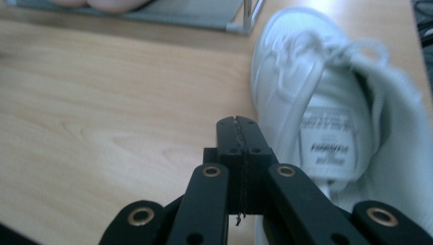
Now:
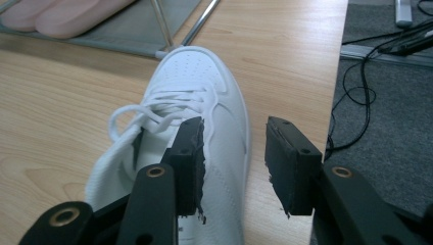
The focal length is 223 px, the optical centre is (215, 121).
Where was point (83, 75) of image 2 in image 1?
[147, 47]
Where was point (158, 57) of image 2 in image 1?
[229, 30]
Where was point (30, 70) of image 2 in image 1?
[84, 45]
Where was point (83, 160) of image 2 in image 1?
[176, 126]
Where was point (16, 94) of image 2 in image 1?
[77, 67]
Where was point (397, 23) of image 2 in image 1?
hidden
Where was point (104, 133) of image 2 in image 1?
[192, 100]
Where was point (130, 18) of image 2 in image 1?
out of view
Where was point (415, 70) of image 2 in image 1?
hidden
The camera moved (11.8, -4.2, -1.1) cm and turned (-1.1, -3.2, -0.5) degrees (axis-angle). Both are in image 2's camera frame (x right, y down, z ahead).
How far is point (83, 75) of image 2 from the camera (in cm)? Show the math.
In image 1: (147, 47)
Lens distortion: small
With the camera's turn undone = (147, 47) rotated by (1.1, 3.2, 0.5) degrees = (161, 43)
Shift in x = 161 - 83 = 78 px
Pixels from centre = 161 - 215 = -54 px
Depth = (focal length · move right - pixels from centre · move ahead) / shift = (223 · 11.8 - (-54) · (-1.1)) / 78 = (2631.4 - 59.4) / 78 = 2572 / 78 = 33.0 cm
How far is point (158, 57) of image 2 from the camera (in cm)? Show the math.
In image 1: (229, 30)
Lens distortion: small
With the camera's turn undone = (229, 30) rotated by (1.1, 3.2, 0.5) degrees = (243, 25)
Shift in x = 243 - 158 = 85 px
Pixels from centre = 243 - 215 = 28 px
Depth = (focal length · move right - pixels from centre · move ahead) / shift = (223 · 11.8 - 28 · (-1.1)) / 85 = (2631.4 - (-30.8)) / 85 = 2662.2 / 85 = 31.3 cm
